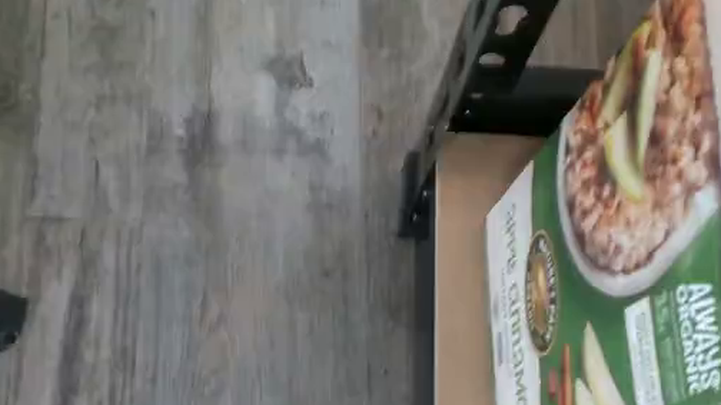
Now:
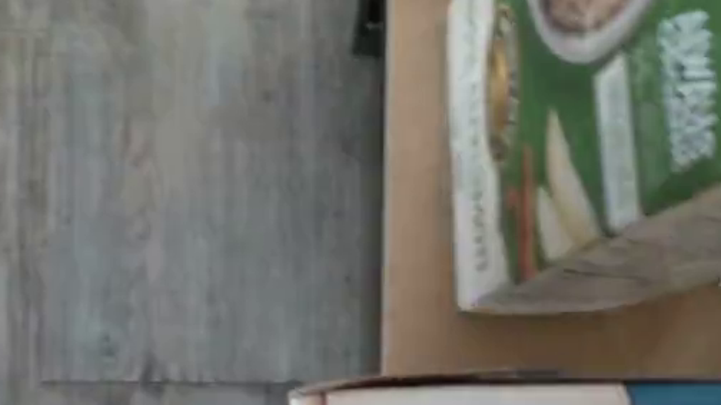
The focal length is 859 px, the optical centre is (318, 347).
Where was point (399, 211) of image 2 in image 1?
[448, 380]
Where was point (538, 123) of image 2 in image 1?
[576, 330]
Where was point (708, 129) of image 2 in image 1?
[715, 368]
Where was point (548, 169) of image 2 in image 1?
[586, 368]
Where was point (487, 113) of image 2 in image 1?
[527, 309]
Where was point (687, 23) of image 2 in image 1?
[697, 290]
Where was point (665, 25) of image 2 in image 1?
[681, 288]
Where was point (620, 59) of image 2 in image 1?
[644, 300]
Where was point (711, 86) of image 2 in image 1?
[717, 338]
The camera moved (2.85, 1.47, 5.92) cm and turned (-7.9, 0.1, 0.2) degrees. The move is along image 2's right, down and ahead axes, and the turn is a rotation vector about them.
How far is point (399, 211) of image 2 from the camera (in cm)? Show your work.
Same point in image 1: (448, 380)
Lens distortion: small
With the camera's turn undone = (448, 380) rotated by (7.9, -0.1, -0.2) degrees = (447, 261)
Parallax in y = 261 - 211 = 50 px
Pixels from centre = 261 - 347 = -86 px
Depth = (focal length * move down - pixels from centre * move ahead) / parallax = (859 * 1.47 - (-86) * 5.92) / 50 = (1262.73 - (-509.12)) / 50 = 1771.85 / 50 = 35.4 cm
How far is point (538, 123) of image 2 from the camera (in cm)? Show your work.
Same point in image 1: (576, 330)
Lens distortion: small
With the camera's turn undone = (576, 330) rotated by (7.9, -0.1, -0.2) degrees = (577, 210)
Parallax in y = 210 - 123 = 87 px
Pixels from centre = 210 - 347 = -137 px
Depth = (focal length * move down - pixels from centre * move ahead) / parallax = (859 * 1.47 - (-137) * 5.92) / 87 = (1262.73 - (-811.04)) / 87 = 2073.77 / 87 = 23.8 cm
